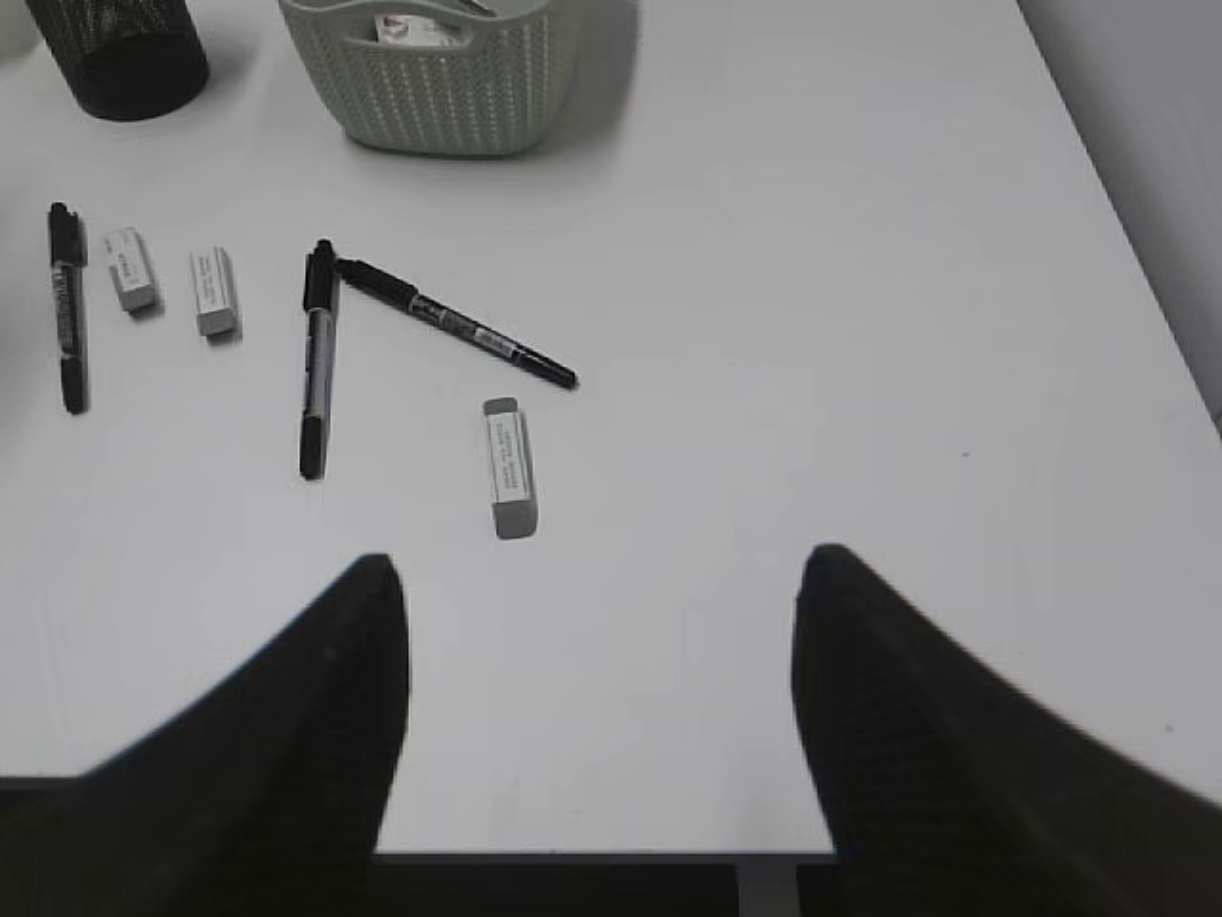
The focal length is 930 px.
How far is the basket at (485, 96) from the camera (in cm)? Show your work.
Real span ≈ 13.4 cm
Edge pixels: (312, 78), (569, 78)
Apparent span = 569 - 312 = 257 px
Distance = focal length · real span / apparent span = 930 · 13.4 / 257 = 48.5 cm
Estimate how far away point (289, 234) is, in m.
0.490
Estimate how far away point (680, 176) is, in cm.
51.4
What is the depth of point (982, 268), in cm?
47.2
